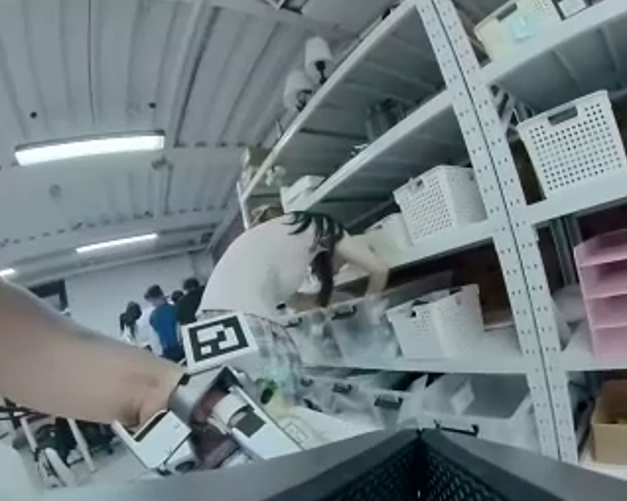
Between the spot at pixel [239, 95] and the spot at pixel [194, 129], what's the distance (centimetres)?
66.6
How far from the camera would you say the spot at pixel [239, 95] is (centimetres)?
282.2
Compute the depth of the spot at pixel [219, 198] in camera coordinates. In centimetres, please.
518.9
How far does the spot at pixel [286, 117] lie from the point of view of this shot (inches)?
113.3
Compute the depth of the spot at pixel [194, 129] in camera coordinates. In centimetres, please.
318.0
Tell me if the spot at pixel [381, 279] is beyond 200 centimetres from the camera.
no
